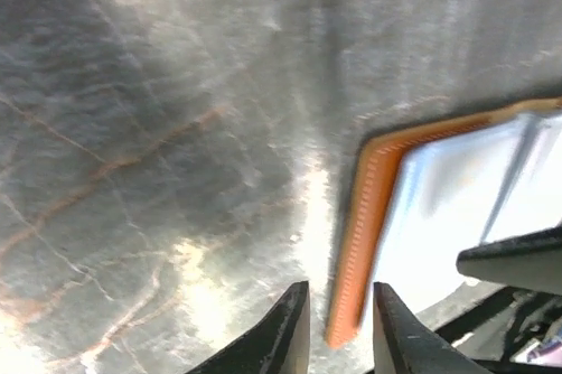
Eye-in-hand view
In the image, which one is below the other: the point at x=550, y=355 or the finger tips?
The point at x=550, y=355
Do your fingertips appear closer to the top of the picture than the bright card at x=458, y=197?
No
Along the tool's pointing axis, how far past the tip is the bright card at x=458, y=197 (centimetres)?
5 centimetres
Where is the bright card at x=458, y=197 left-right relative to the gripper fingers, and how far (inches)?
Right 2 inches
